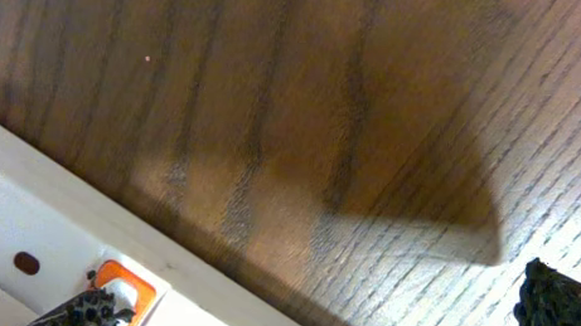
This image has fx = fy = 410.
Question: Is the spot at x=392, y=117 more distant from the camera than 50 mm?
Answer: Yes.

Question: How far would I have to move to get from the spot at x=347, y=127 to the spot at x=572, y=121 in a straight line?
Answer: My estimate is 54 mm.

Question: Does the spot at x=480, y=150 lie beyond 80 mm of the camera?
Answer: Yes.

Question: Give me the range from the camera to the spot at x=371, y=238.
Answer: The spot at x=371, y=238 sits about 112 mm away.

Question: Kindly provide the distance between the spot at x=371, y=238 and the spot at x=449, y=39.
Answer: About 55 mm.

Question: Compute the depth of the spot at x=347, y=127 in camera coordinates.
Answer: About 105 mm.

